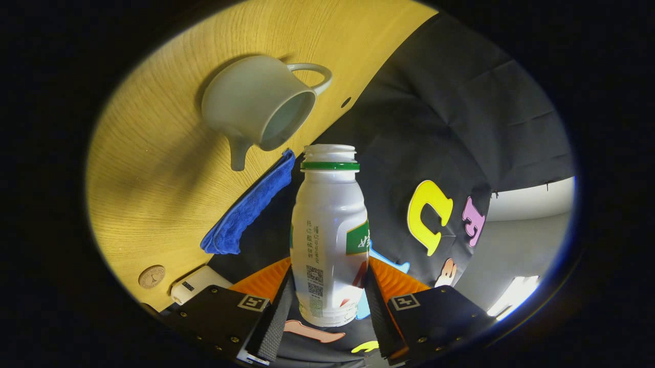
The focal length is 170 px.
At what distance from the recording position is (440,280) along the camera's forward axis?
585 mm

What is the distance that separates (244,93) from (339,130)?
598 millimetres

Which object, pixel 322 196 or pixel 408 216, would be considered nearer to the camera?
pixel 322 196

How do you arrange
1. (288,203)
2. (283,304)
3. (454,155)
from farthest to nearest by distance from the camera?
(454,155)
(288,203)
(283,304)

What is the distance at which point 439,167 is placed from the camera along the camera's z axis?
65.5 centimetres

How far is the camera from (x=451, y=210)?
0.661 m

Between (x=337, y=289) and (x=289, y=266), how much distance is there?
0.043m

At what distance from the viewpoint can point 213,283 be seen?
10.86 inches

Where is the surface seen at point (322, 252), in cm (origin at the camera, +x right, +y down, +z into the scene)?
(-0.3, 4.0, 8.3)

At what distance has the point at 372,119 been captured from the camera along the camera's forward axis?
2.068ft

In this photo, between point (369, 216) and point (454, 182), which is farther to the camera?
point (454, 182)

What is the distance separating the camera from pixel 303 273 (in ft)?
0.302

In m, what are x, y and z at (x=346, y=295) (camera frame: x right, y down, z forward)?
(0.013, 0.086, 0.091)

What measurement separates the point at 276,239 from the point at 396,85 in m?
0.895

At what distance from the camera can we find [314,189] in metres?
0.090

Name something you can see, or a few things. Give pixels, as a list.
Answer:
- water bottle [330,240]
- blue cloth [248,212]
- wooden table [153,194]

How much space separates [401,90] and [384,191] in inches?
22.07

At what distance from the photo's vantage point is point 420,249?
0.566 meters
